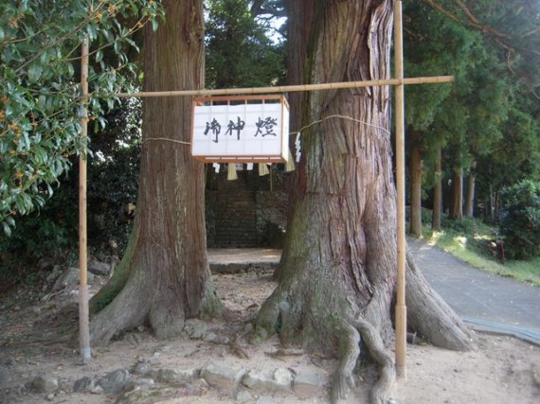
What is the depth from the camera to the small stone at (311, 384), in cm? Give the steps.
Edges: (292, 384), (326, 384)
True size across the view: about 27.4 cm
Apparent size = 326 - 292 = 34 px
Focal length: about 490 px
Depth = focal length * true size / apparent size = 490 * 27.4 / 34 = 394.9 cm
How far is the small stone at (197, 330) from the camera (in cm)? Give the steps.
Edges: (183, 329), (208, 329)
True size across the view: about 26.0 cm
Apparent size = 208 - 183 = 25 px
Depth = focal length * true size / apparent size = 490 * 26.0 / 25 = 509.6 cm
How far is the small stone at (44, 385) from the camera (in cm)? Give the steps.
Edges: (30, 385), (58, 385)
True size across the view: about 23.3 cm
Apparent size = 58 - 30 = 28 px
Depth = focal length * true size / apparent size = 490 * 23.3 / 28 = 407.8 cm
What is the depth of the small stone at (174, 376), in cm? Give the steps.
Edges: (156, 375), (198, 375)
True size across the view: about 34.6 cm
Apparent size = 198 - 156 = 42 px
Depth = focal length * true size / apparent size = 490 * 34.6 / 42 = 403.7 cm
